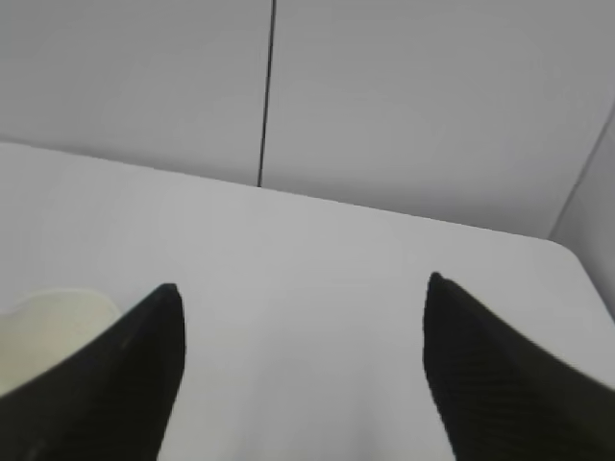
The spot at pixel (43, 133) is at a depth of 59.3 centimetres.
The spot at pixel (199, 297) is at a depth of 41.3 centimetres.
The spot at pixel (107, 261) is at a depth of 43.5 centimetres.
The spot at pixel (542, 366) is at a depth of 8.1 centimetres.
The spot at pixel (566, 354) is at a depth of 41.2 centimetres.
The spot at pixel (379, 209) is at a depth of 57.1 centimetres.
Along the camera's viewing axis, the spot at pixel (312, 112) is 55.7 centimetres out.
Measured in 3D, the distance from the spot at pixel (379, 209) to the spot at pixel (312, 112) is 14.1 centimetres.
